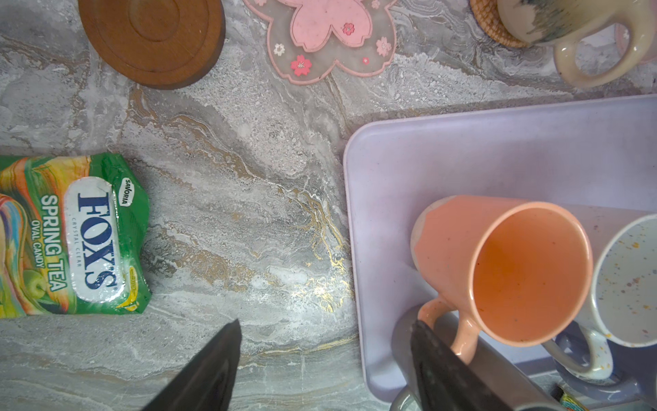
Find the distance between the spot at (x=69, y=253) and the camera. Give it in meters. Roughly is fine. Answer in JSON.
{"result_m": 0.19}

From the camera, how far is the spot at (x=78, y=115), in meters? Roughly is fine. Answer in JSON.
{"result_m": 0.20}

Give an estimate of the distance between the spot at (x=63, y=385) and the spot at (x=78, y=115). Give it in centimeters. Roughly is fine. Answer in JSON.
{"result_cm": 24}

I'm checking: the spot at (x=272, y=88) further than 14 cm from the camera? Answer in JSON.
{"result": true}

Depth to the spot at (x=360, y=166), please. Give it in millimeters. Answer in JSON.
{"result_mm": 224}

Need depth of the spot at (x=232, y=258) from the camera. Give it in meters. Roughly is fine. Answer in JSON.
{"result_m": 0.22}

